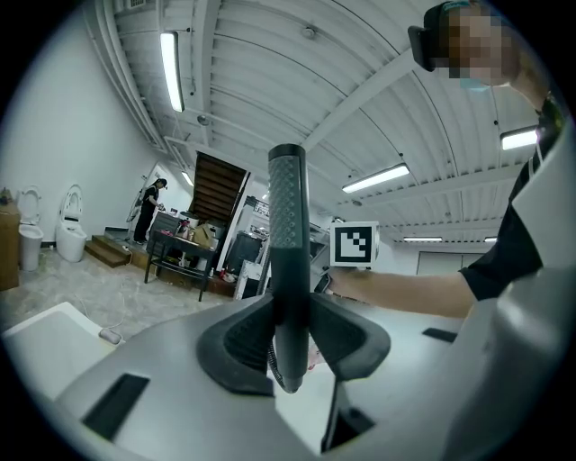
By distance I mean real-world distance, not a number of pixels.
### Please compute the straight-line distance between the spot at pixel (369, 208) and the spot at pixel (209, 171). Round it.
427 cm

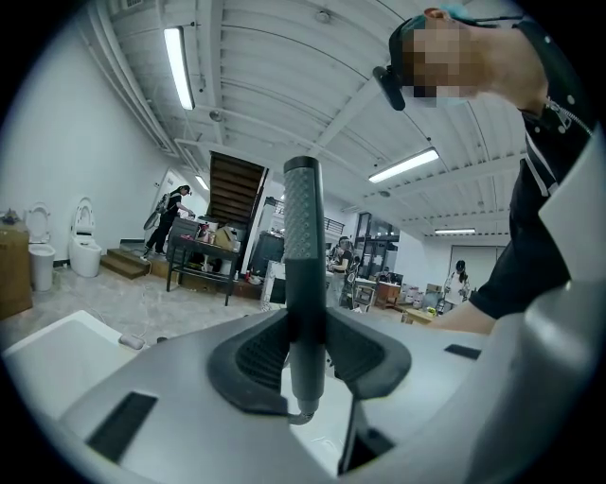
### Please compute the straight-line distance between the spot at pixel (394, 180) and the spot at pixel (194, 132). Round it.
409 cm

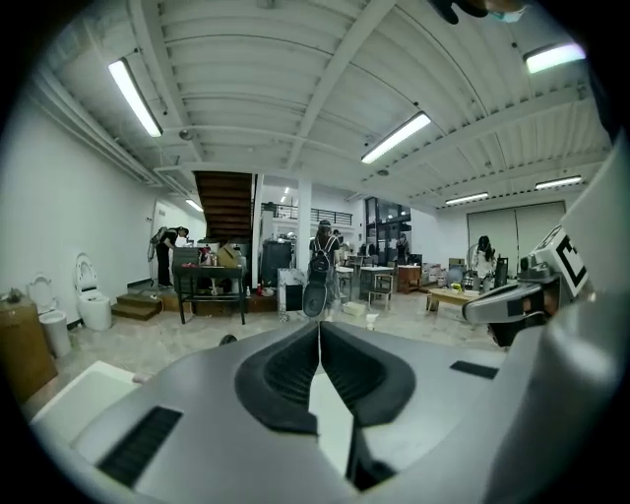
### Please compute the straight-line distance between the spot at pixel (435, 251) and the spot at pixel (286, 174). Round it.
573 cm

